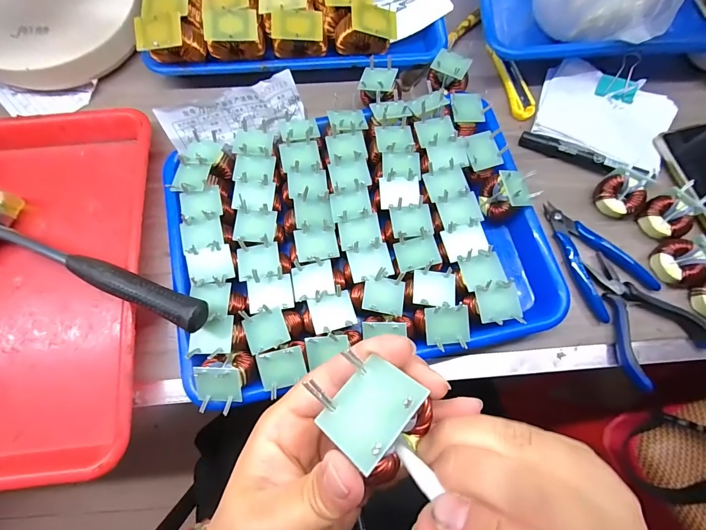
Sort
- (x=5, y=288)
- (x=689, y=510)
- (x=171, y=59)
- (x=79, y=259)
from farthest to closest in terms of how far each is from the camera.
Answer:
(x=689, y=510) → (x=171, y=59) → (x=5, y=288) → (x=79, y=259)

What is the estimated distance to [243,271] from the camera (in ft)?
0.965

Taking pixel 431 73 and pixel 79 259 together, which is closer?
pixel 79 259

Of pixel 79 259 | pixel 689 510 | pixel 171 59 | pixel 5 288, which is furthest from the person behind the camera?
pixel 689 510

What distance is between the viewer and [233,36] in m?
0.339

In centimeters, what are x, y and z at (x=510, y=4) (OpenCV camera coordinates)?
(18.3, -30.3, 40.8)

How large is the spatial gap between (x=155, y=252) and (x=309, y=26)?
0.270 meters

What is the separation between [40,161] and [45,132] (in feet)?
0.106

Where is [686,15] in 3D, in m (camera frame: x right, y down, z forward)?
(0.377, -0.282, 0.397)

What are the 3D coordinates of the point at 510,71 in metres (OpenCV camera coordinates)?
(0.178, -0.219, 0.396)

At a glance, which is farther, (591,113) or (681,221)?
(591,113)

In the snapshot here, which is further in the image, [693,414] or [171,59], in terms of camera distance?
[693,414]

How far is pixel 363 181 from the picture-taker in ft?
1.044

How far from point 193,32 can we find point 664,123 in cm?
50.0

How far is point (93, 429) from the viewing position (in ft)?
0.904

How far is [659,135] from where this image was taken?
14.51 inches

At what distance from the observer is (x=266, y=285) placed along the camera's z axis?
29.1cm

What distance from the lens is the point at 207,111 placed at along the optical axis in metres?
0.321

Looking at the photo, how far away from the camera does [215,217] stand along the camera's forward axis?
0.305 meters

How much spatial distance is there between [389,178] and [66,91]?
0.378m

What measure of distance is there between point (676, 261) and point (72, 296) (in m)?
0.555

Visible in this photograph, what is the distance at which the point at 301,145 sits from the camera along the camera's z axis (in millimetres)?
329

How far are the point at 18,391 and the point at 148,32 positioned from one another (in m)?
0.347
